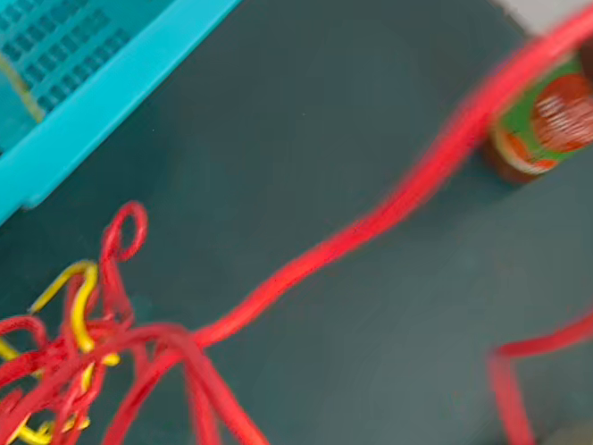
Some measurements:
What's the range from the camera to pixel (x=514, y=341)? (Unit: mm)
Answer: About 375mm.
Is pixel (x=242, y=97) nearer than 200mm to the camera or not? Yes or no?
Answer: No.
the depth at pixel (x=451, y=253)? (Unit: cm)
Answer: About 38.1cm.
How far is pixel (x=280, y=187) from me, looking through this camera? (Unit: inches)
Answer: About 13.6in.
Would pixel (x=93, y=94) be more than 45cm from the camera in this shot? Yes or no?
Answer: No.
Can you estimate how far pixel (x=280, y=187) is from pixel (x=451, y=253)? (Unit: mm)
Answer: About 115mm.
